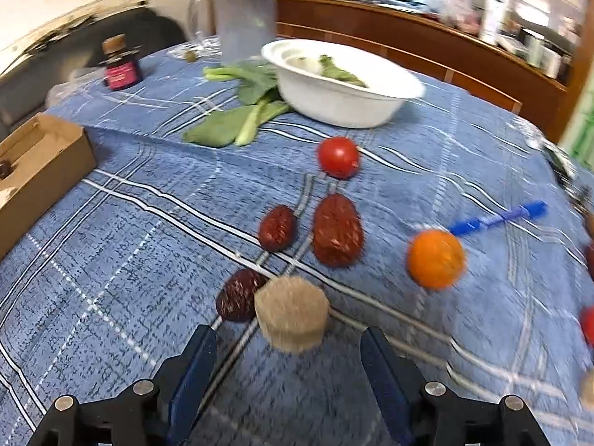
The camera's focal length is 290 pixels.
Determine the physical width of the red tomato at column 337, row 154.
2.8 centimeters.
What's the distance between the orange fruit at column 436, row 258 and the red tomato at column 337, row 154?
9.7 centimeters.
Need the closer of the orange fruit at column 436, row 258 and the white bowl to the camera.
The orange fruit.
